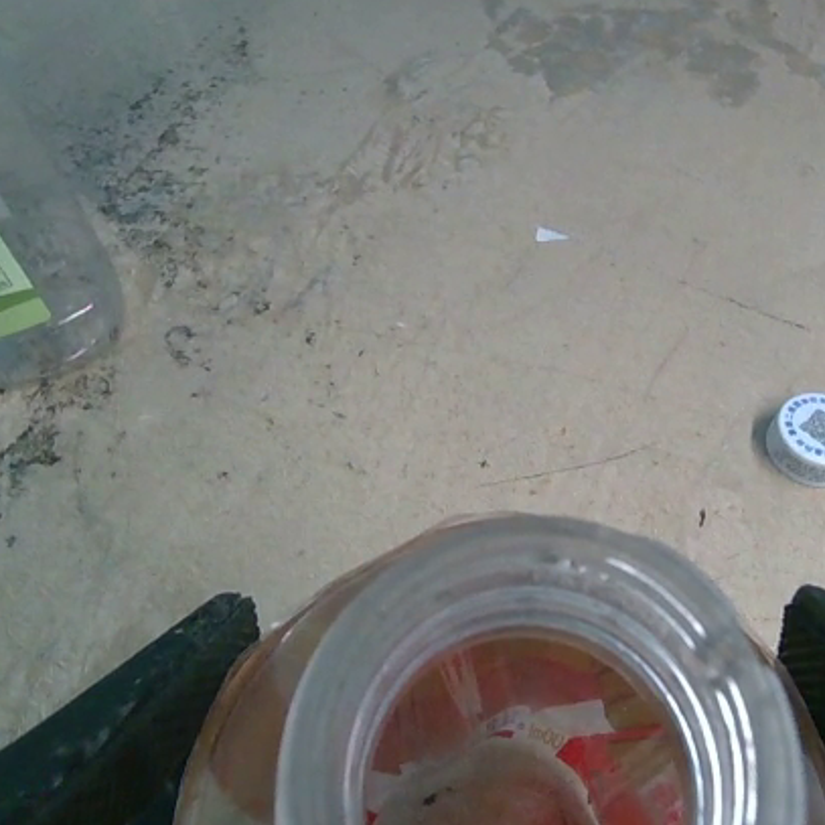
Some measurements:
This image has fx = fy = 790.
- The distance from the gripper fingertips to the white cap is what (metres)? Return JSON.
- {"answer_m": 0.188}
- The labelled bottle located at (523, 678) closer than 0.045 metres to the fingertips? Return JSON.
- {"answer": true}
